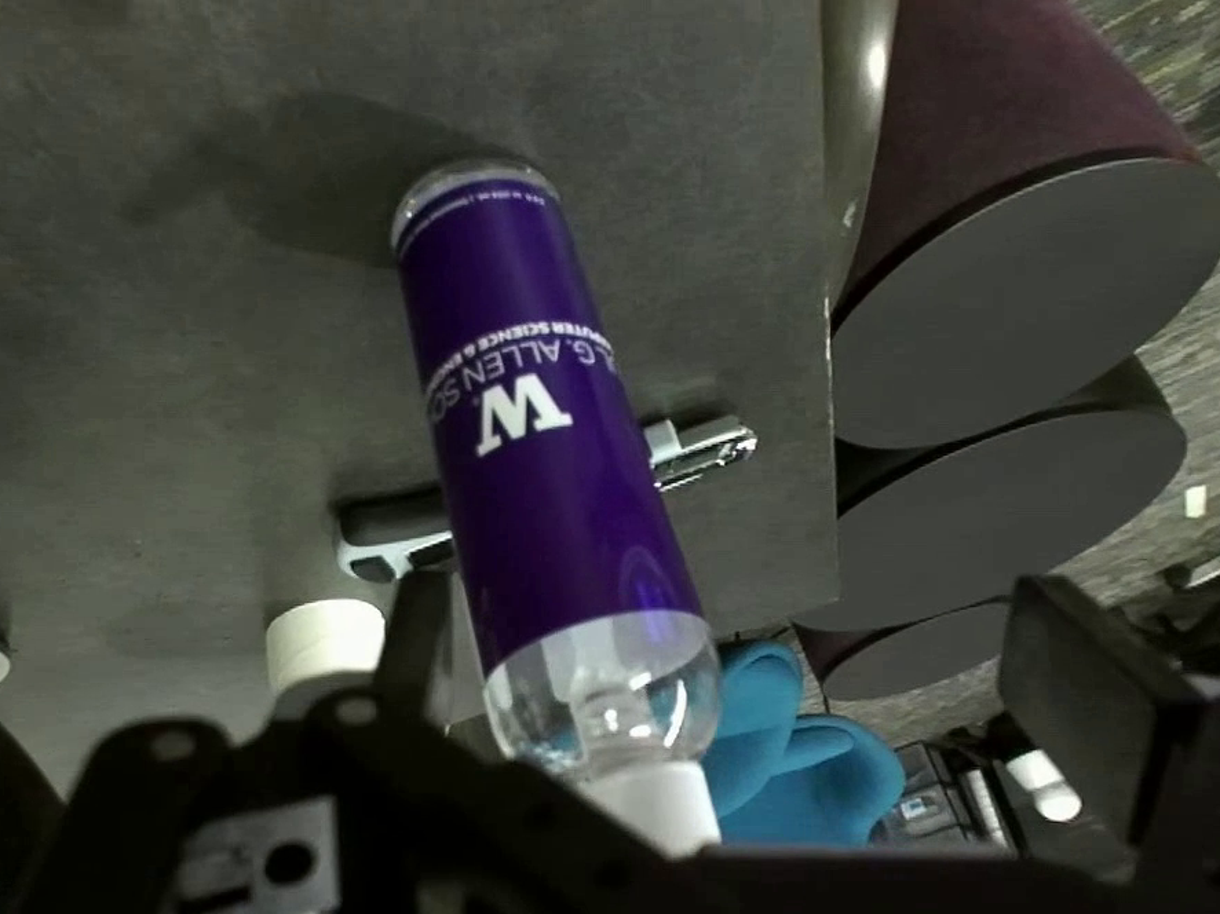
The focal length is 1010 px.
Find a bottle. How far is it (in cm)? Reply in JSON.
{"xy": [592, 638], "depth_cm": 18.3}
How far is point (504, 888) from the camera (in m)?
0.083
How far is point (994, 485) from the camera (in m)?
1.639
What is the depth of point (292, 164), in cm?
24.6
